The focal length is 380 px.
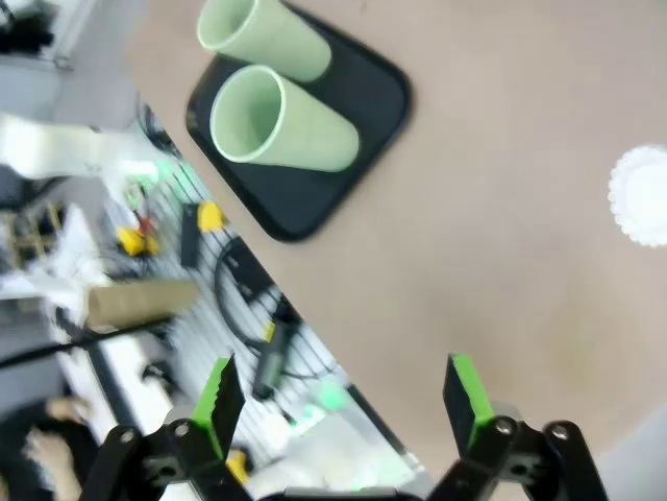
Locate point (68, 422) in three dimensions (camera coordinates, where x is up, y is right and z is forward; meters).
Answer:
(-0.655, -1.104, 1.181)

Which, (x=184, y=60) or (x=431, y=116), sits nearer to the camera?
(x=431, y=116)

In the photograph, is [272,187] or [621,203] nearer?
[621,203]

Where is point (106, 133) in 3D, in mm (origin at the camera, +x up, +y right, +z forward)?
(293, -519, 712)

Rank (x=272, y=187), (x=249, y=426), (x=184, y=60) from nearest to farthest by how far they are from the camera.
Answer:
(x=272, y=187) < (x=184, y=60) < (x=249, y=426)

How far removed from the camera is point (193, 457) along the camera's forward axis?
84 millimetres

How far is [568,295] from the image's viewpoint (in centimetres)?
32.8

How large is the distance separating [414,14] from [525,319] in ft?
1.22

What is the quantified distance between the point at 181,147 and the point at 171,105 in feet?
0.33

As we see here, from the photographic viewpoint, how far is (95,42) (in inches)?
101.21

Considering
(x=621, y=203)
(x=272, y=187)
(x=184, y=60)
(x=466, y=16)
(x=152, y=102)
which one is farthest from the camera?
(x=152, y=102)

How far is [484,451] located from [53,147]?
2.632ft

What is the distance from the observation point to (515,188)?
13.66 inches

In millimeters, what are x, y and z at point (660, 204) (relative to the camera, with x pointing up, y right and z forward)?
(58, 319, 271)

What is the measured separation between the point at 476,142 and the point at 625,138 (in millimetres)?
162

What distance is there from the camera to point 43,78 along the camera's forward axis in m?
2.69

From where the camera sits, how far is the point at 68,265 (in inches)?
40.38

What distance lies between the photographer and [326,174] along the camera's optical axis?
0.45m

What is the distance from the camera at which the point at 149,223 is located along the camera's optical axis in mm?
855

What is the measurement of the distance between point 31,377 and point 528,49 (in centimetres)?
300.9

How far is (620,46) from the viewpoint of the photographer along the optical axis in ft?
0.88

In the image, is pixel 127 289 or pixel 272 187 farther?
pixel 127 289

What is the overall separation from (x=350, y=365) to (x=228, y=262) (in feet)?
1.25
